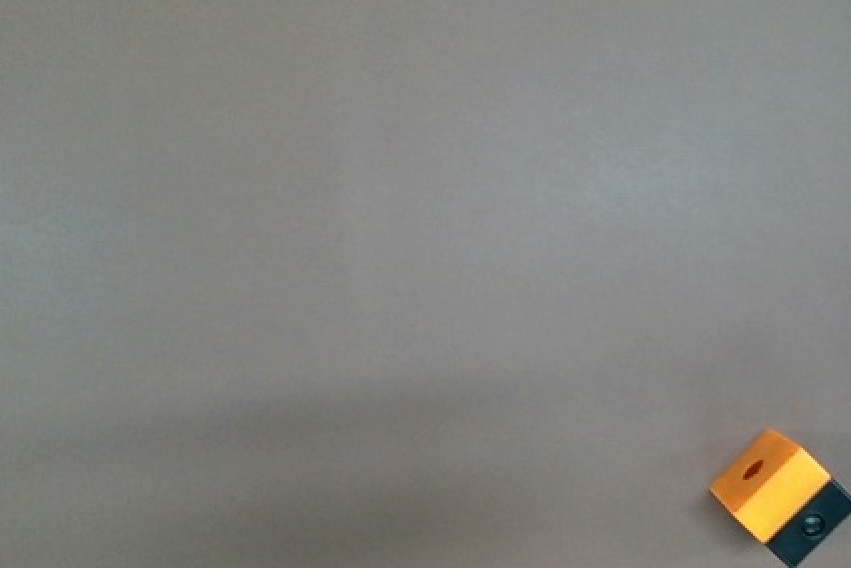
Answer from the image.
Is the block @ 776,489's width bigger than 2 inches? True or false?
True.
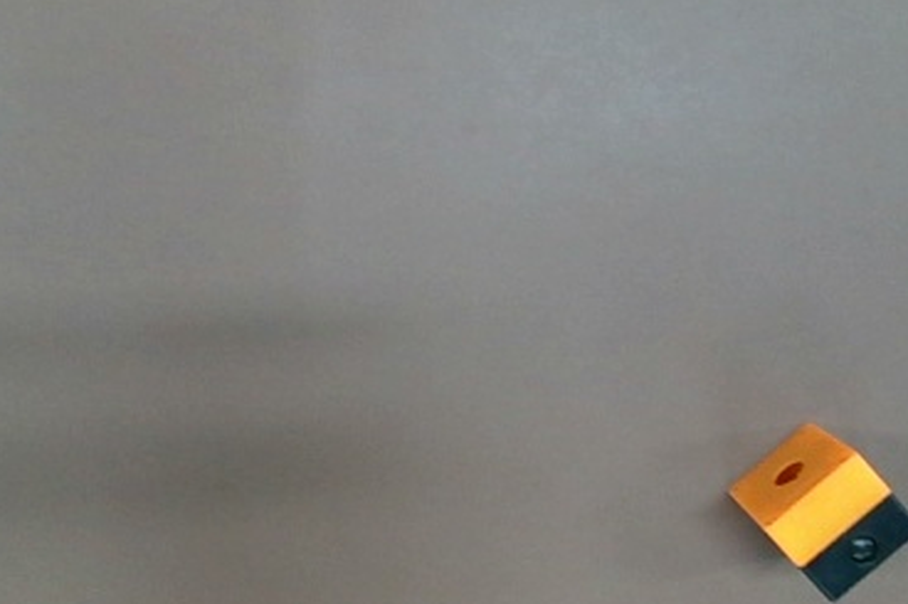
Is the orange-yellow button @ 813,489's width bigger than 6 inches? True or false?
False.
